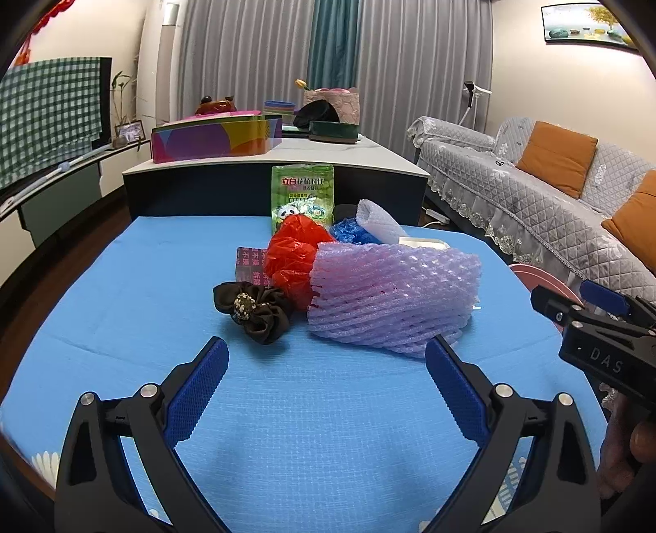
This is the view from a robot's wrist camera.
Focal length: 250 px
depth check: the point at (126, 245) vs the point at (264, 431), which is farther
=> The point at (126, 245)
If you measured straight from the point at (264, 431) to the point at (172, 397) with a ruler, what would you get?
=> 10.8 centimeters
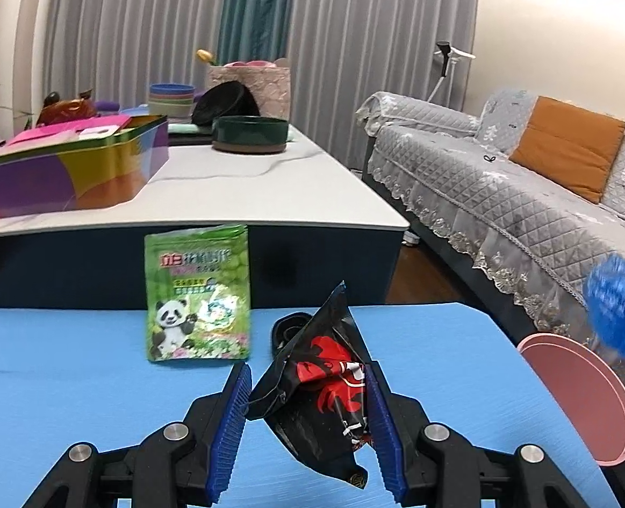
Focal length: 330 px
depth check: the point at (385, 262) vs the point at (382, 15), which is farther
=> The point at (382, 15)
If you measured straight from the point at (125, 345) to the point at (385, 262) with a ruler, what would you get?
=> 27.7 centimeters
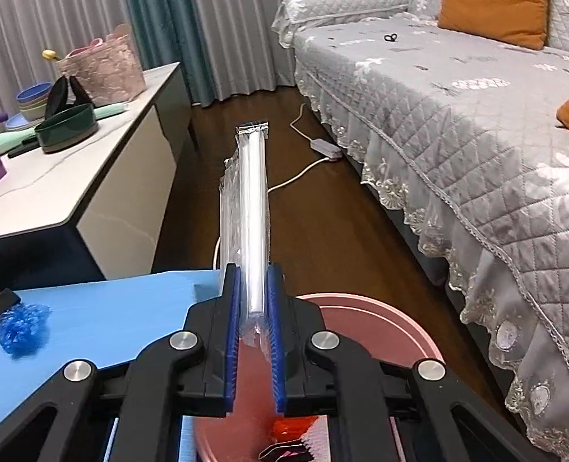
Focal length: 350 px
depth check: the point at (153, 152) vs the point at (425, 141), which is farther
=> The point at (153, 152)
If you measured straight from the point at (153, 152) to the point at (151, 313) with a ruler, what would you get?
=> 51.0 centimeters
